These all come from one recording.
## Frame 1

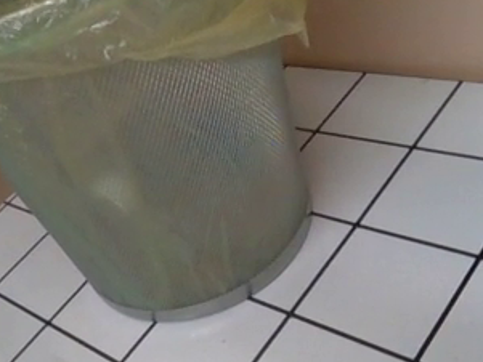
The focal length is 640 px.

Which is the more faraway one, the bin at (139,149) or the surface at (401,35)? The surface at (401,35)
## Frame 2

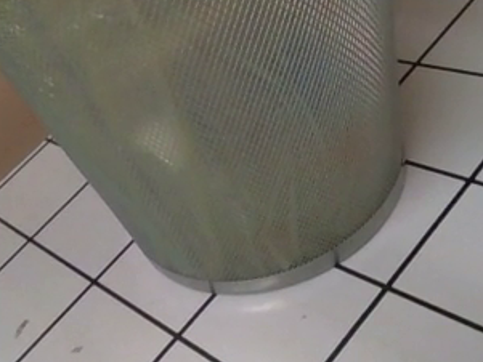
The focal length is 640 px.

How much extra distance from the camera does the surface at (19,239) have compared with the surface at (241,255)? 15 centimetres
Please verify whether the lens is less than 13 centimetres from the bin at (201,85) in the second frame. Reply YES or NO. NO
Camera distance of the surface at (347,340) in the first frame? 45 centimetres
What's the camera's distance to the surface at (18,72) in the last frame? 33 centimetres
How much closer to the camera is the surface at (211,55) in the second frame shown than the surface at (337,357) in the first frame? 14 centimetres
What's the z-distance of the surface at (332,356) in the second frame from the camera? 38 centimetres
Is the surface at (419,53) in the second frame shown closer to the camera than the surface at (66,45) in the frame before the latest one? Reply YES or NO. NO
